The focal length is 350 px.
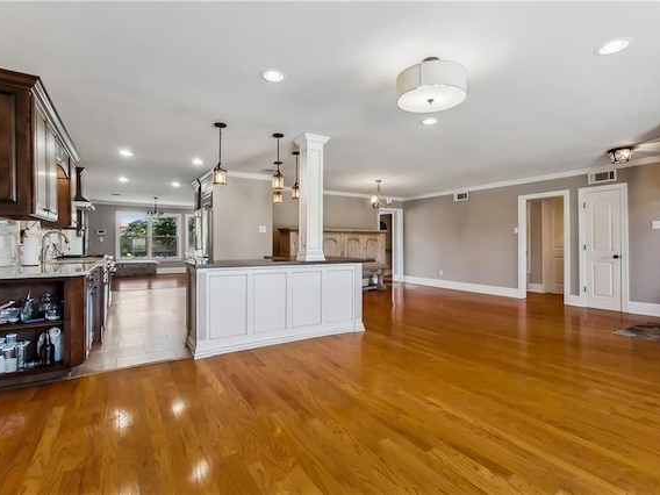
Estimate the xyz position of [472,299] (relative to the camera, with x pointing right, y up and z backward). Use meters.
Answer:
(2.84, -1.03, -6.78)

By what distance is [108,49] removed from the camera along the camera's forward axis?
2350 mm

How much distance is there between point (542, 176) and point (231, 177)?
5802mm

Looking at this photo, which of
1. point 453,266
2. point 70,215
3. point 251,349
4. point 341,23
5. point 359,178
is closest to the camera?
point 341,23

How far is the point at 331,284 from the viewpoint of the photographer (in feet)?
13.8

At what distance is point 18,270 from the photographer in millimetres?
2989

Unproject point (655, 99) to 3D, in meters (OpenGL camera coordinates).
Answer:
(2.96, 1.34, -3.04)

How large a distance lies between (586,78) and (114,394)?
4.34 m

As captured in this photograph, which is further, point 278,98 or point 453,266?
point 453,266

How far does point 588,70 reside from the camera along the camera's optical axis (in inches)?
99.8

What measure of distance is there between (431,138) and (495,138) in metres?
0.79

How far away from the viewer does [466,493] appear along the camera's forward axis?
4.93ft

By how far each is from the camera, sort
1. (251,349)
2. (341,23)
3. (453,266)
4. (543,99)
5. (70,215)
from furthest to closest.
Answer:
(453,266)
(70,215)
(251,349)
(543,99)
(341,23)

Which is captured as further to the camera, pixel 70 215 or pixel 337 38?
pixel 70 215

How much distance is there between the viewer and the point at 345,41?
7.23 feet

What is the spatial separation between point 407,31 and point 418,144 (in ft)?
8.46

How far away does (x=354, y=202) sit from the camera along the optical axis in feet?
28.8

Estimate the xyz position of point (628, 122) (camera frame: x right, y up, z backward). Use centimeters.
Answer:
(323, 135, -364)

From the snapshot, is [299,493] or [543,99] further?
[543,99]

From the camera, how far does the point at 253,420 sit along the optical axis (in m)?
2.18

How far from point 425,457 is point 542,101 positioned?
10.3 ft

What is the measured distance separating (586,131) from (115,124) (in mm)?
5354

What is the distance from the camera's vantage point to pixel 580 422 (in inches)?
82.1
